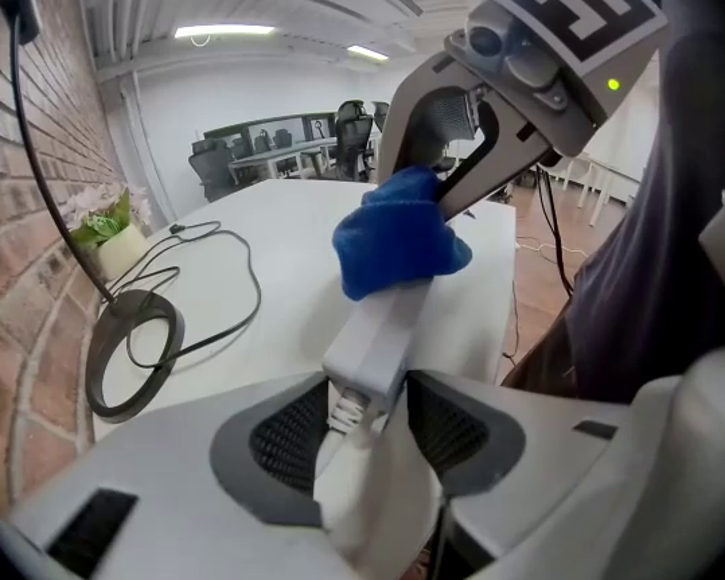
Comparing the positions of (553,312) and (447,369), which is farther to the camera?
(553,312)

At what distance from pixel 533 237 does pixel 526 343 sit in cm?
130.3

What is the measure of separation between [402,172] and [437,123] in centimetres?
5.3

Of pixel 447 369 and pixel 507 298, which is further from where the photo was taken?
pixel 507 298

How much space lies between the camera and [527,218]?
1838 millimetres

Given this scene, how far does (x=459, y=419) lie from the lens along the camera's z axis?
6.5 cm

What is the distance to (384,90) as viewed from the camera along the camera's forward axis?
3504 mm

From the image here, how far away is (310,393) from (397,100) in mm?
181

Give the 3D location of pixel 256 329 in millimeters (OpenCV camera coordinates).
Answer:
(-94, 36, 169)

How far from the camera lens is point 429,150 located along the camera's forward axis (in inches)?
4.91

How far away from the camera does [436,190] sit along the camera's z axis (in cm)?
10.8

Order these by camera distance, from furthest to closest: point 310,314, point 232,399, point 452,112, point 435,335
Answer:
point 310,314 > point 435,335 > point 452,112 > point 232,399

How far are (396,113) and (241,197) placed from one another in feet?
1.999

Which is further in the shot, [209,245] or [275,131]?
[275,131]

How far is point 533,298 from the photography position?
1056mm

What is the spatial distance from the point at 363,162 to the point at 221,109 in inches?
118.66

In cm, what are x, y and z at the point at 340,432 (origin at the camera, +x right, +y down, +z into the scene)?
(-1.2, 7.8, 9.9)

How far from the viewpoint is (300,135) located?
3462 mm

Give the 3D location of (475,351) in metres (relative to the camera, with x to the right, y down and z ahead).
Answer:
(0.080, 0.046, 0.133)

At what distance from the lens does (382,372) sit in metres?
0.101

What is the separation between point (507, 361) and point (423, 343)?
3.236 ft

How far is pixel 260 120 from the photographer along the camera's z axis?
281.4 centimetres

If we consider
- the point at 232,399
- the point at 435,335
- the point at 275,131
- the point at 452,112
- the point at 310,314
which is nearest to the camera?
the point at 232,399
